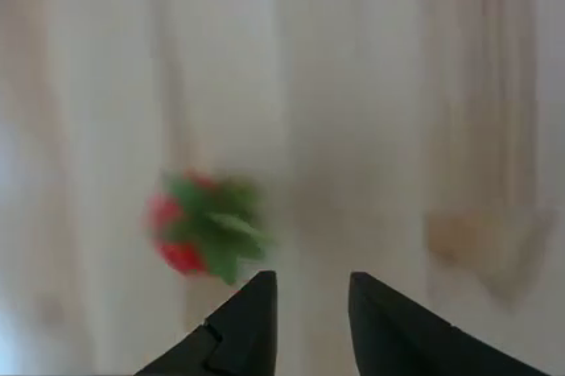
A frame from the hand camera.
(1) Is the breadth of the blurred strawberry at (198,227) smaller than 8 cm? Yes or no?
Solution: Yes.
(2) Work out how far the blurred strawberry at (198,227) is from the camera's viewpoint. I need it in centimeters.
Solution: 19.1 cm.
